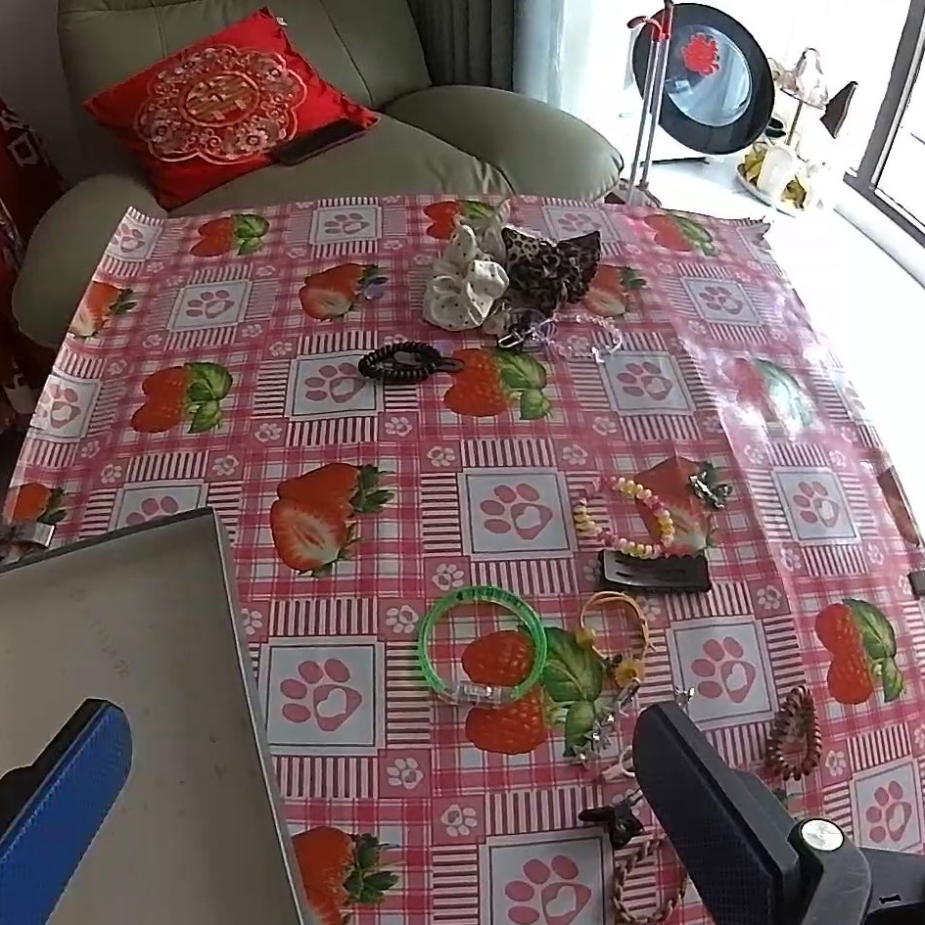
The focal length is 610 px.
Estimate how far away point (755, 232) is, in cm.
58.0
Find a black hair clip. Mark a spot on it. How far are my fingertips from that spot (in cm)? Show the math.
Where the fingertips would meet: pixel (379, 689), depth: about 13.1 cm
Black hair clip: pixel (398, 363), depth: about 46.7 cm
Forward = object depth - fingertip depth = 46.7 - 13.1 = 33.6 cm
Right of the fingertips: about 1.5 cm
Down from the fingertips: about -16.8 cm
Distance = sqrt(forward^2 + right^2 + down^2) = sqrt(33.6^2 + 1.5^2 + (-16.8)^2) = 37.6 cm
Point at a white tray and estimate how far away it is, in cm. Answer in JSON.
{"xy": [180, 902], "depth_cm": 28.4}
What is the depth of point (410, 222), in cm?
58.9
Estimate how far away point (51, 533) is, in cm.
42.1
